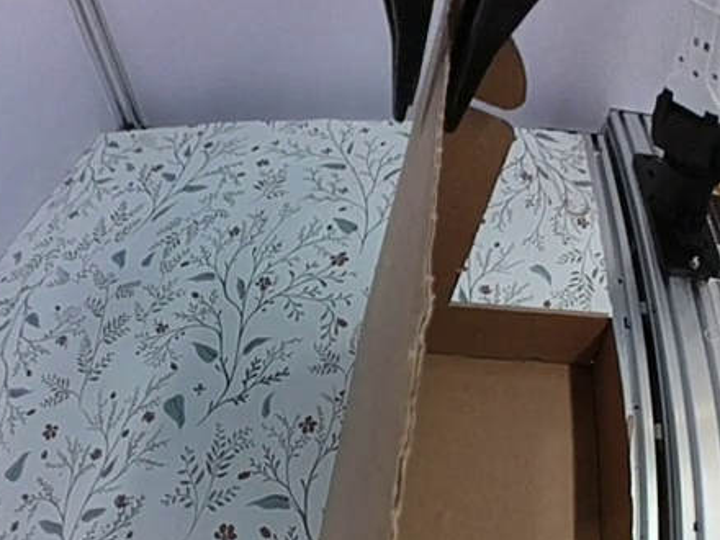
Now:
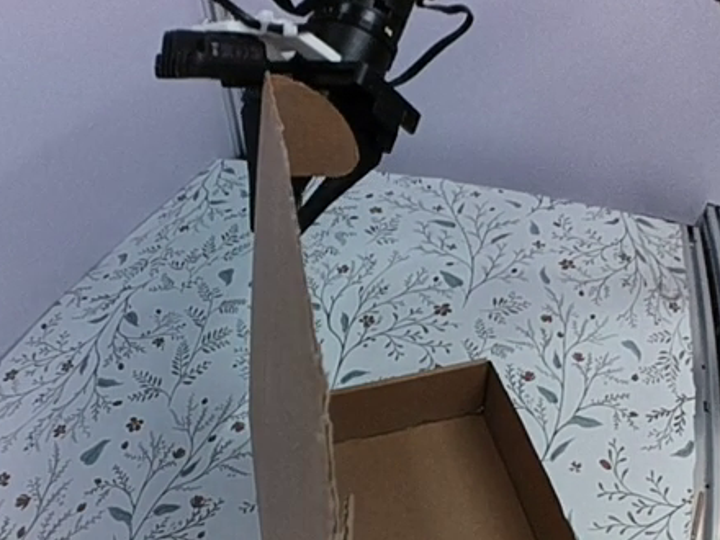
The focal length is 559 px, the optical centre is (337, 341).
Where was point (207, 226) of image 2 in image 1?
[95, 208]
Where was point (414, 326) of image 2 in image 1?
[312, 281]
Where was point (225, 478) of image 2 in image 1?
[143, 472]
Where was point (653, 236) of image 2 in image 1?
[555, 150]
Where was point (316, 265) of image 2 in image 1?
[207, 232]
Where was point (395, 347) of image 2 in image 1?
[294, 307]
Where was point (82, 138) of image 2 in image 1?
out of view
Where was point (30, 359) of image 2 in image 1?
out of view
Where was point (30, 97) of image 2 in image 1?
out of view
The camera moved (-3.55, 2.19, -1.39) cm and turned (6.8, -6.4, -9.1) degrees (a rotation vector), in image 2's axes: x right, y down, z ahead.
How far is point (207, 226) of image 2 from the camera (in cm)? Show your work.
Match in image 1: (95, 208)
Lens distortion: too large to triangulate
Depth by eye ≈ 71.4 cm
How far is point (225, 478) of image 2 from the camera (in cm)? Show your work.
Match in image 1: (143, 472)
Lens distortion: too large to triangulate
Depth by eye ≈ 43.2 cm
